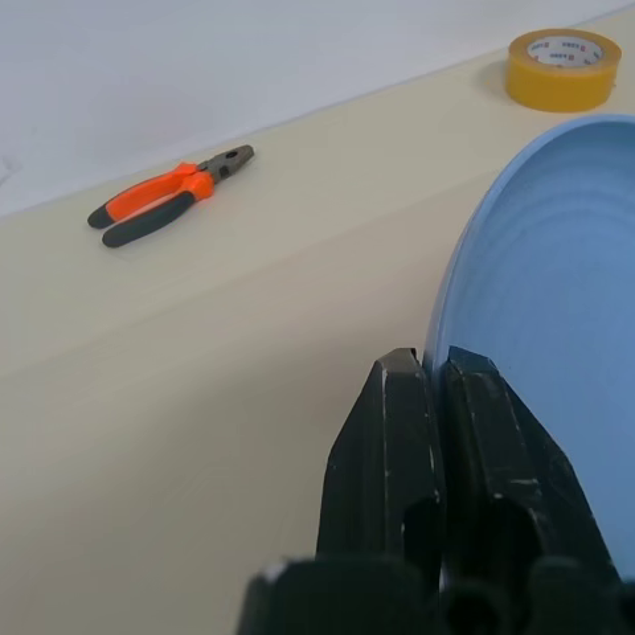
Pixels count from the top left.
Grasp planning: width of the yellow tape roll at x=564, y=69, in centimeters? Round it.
10
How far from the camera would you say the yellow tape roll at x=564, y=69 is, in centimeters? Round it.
46
